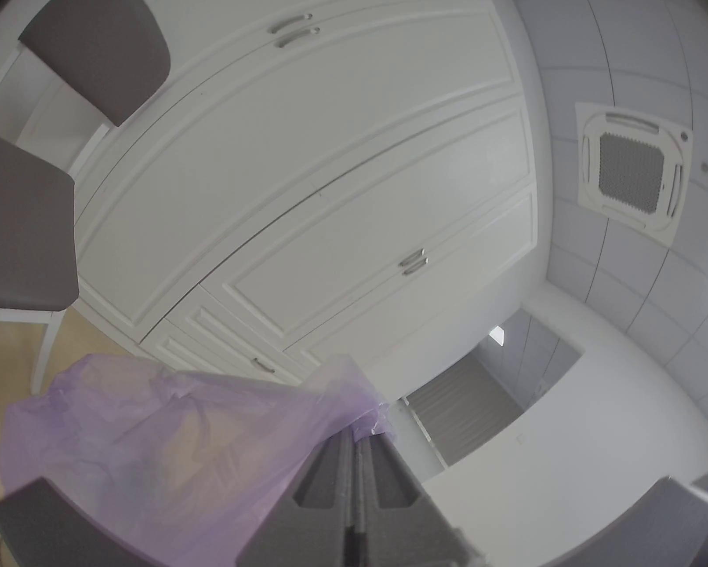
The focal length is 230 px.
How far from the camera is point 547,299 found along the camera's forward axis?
7.330ft

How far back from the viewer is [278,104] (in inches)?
18.12

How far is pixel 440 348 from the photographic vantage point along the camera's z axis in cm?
217.9

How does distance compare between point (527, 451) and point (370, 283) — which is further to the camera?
point (527, 451)

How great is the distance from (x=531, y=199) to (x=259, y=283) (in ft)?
3.959

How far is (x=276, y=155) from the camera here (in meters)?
0.520

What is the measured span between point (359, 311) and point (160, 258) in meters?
0.682

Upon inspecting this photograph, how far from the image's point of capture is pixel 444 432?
5.795 metres

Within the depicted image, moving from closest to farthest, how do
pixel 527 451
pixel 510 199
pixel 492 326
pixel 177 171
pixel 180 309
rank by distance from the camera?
pixel 177 171 < pixel 180 309 < pixel 510 199 < pixel 527 451 < pixel 492 326

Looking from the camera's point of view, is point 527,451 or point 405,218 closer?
point 405,218

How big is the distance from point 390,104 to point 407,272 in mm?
554

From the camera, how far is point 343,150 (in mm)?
567

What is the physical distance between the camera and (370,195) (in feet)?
2.150

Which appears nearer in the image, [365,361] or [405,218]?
[405,218]

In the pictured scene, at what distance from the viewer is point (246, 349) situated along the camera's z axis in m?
0.766

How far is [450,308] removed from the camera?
1.041 meters

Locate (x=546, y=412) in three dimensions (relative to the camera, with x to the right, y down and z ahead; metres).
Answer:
(1.797, 1.155, 1.498)

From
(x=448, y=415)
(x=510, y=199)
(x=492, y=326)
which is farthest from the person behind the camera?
(x=448, y=415)

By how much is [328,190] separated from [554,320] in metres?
2.799

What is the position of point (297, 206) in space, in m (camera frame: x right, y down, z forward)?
(-0.153, -0.211, 0.604)

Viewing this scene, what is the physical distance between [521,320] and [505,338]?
106.3 cm

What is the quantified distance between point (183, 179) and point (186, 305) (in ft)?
1.232

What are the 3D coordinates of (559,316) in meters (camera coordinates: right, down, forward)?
(2.330, 0.319, 2.014)
